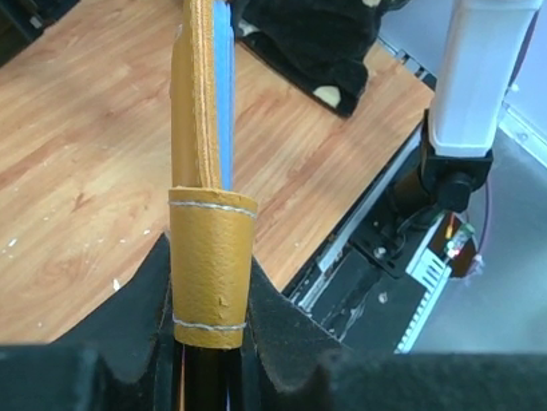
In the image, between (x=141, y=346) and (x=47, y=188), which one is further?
(x=47, y=188)

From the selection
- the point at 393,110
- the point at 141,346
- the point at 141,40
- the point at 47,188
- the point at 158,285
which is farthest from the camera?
the point at 393,110

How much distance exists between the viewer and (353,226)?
67.7 cm

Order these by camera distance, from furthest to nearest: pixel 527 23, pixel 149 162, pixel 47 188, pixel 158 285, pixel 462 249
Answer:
pixel 462 249, pixel 149 162, pixel 47 188, pixel 527 23, pixel 158 285

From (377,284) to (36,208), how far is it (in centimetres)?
36.4

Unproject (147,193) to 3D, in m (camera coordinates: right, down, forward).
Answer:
(-0.128, -0.012, 0.579)

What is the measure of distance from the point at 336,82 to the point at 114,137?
30.3cm

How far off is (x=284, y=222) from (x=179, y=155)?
0.531m

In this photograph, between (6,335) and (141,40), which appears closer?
(6,335)

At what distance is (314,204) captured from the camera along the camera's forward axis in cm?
66.4

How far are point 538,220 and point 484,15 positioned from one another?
0.454m

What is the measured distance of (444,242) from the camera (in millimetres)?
722

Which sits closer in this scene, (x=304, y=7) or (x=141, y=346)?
(x=141, y=346)

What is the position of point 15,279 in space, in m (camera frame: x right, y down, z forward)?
(-0.225, 0.064, 0.485)

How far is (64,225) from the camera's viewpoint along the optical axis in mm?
526

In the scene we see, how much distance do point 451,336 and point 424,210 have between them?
0.139m

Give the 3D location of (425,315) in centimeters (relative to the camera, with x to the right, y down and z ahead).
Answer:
(16.4, 11.9, 65.7)

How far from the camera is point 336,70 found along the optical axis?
0.739 m

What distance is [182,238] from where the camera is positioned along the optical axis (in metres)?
0.099

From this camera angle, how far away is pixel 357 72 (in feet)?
2.468

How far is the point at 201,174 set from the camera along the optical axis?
0.101m

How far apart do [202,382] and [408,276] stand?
59.6 centimetres

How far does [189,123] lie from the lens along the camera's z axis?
0.103m
